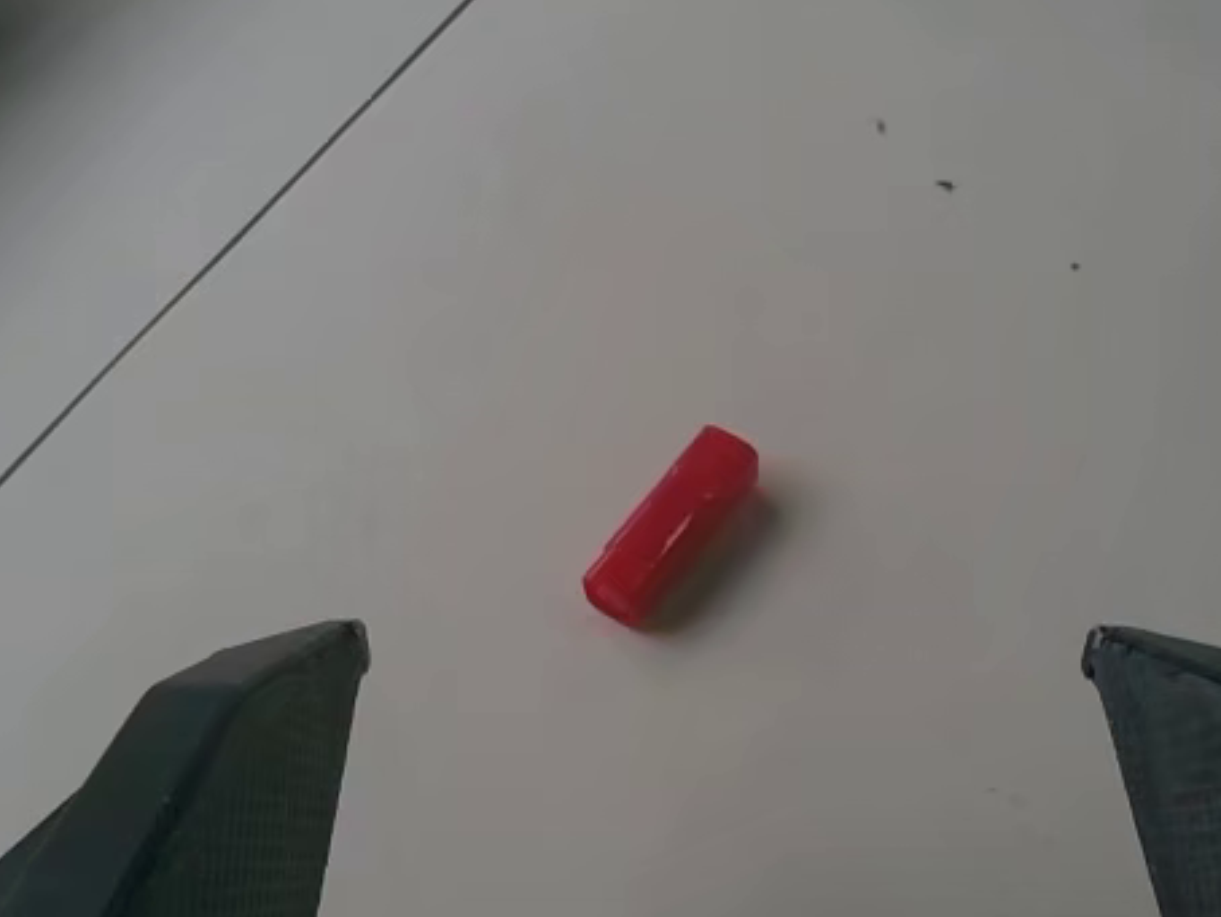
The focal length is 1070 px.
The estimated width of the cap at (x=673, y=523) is 1.1 centimeters.
